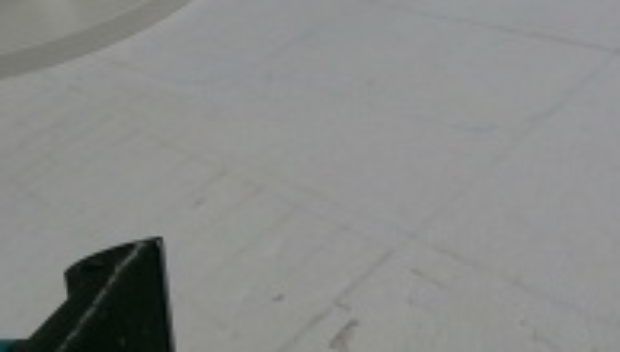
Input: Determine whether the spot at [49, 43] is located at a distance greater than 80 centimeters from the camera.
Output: Nope.
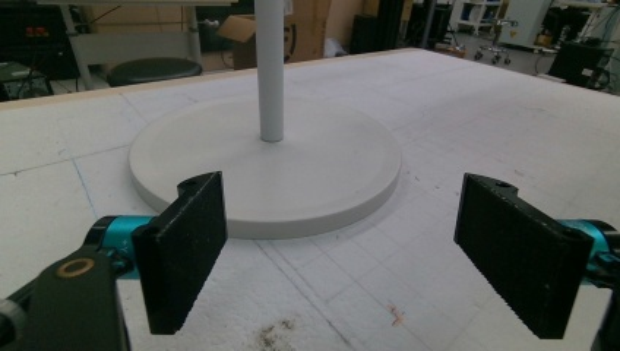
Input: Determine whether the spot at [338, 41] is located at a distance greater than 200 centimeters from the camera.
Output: Yep.
